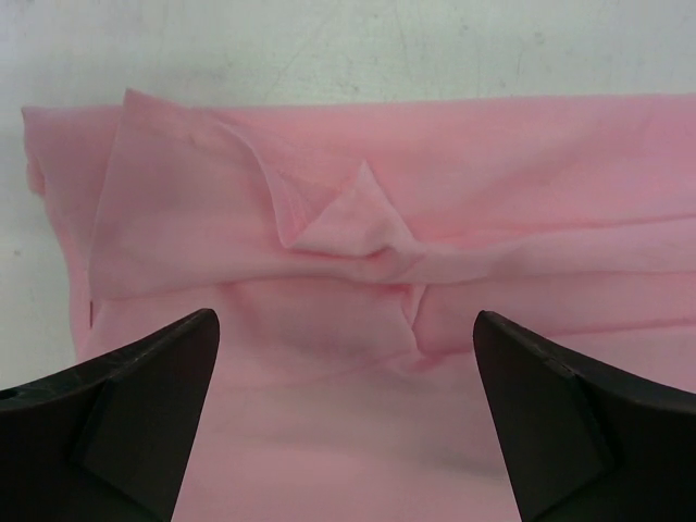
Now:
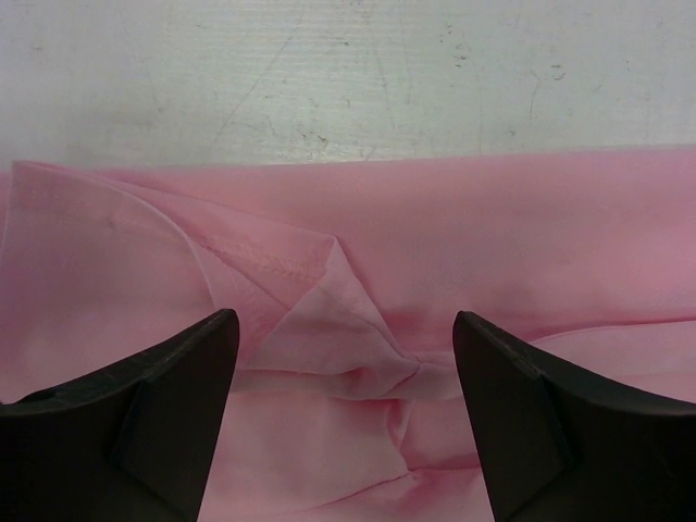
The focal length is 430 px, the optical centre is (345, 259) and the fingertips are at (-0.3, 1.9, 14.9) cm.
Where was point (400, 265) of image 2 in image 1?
[415, 182]
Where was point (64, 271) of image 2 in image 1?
[157, 179]
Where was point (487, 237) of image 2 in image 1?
[484, 163]
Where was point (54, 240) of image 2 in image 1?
[151, 154]
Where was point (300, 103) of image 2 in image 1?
[339, 61]
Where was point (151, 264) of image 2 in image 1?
[223, 178]
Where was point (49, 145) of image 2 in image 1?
[145, 87]
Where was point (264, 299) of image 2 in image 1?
[305, 205]
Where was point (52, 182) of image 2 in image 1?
[152, 108]
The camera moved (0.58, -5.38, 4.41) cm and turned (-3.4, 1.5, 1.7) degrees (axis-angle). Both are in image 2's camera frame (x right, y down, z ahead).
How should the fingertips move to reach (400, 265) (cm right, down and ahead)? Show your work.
Match in image 1: (415, 182)
Lens distortion: small
Without the rotation = (415, 182) rotated by (3.4, -1.5, -1.7) degrees = (402, 154)
Disparity in y = 154 − 265 = -111 px
Pixels from centre = 154 − 259 = -105 px
Depth = (focal length × move down − pixels from centre × move ahead) ÷ disparity = (430 × (-5.38) − (-105) × 4.41) ÷ (-111) = (-2313.4 − (-463.05)) ÷ (-111) = -1850.35 ÷ (-111) = 16.7 cm
Right of the camera = (x − centre x) × depth ÷ focal length = (400 − 345) × 16.7 ÷ 430 = 2.1 cm
Down from the camera = (y − centre y) × depth ÷ focal length = (265 − 259) × 16.7 ÷ 430 = 0.2 cm
Offset = (right, down, depth) − fingertips = (2.1, 0.2, 16.7) − (-0.3, 1.9, 14.9) = (2.4, -1.7, 1.8) cm
Between the fingers? no
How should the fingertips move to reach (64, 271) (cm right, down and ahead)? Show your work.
Match in image 1: (157, 179)
Lens distortion: small
Without the rotation = (157, 179) rotated by (3.4, -1.5, -1.7) degrees = (138, 157)
Disparity in y = 157 − 271 = -114 px
Pixels from centre = 157 − 259 = -102 px
Depth = (focal length × move down − pixels from centre × move ahead) ÷ disparity = (430 × (-5.38) − (-102) × 4.41) ÷ (-114) = (-2313.4 − (-449.82)) ÷ (-114) = -1863.58 ÷ (-114) = 16.3 cm
Right of the camera ≈ -10.8 cm
Down from the camera ≈ 0.5 cm
Offset = (right, down, depth) − fingertips = (-10.8, 0.5, 16.3) − (-0.3, 1.9, 14.9) = (-10.5, -1.4, 1.4) cm
Between the fingers? no
